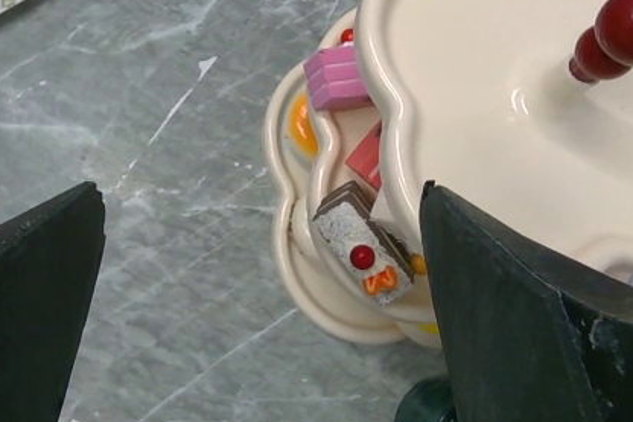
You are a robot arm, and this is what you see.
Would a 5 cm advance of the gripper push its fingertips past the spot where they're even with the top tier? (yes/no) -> No
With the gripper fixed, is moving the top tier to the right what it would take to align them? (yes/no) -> No
